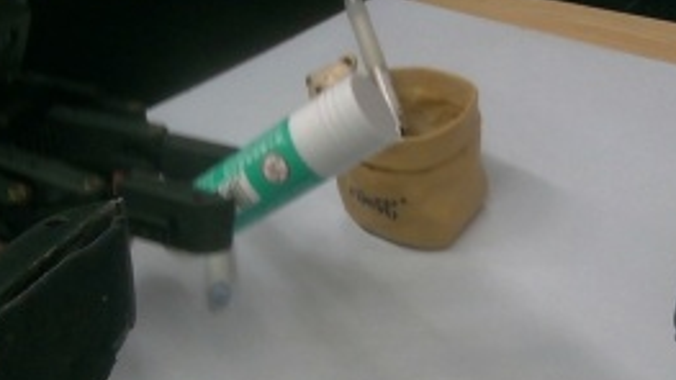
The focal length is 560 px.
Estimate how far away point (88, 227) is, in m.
0.077
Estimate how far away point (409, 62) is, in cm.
48.7
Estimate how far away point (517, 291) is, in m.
0.275
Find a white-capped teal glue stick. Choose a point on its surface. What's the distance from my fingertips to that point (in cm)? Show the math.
Where the fingertips would meet: at (390, 222), depth ≈ 11.2 cm
White-capped teal glue stick: at (332, 132), depth ≈ 16.9 cm
Forward = object depth - fingertip depth = 16.9 - 11.2 = 5.7 cm
Right of the fingertips ≈ -1.3 cm
Down from the fingertips ≈ -2.4 cm
Straight-line distance = √(forward² + right² + down²) = √(5.7² + (-1.3)² + (-2.4)²) = 6.3 cm
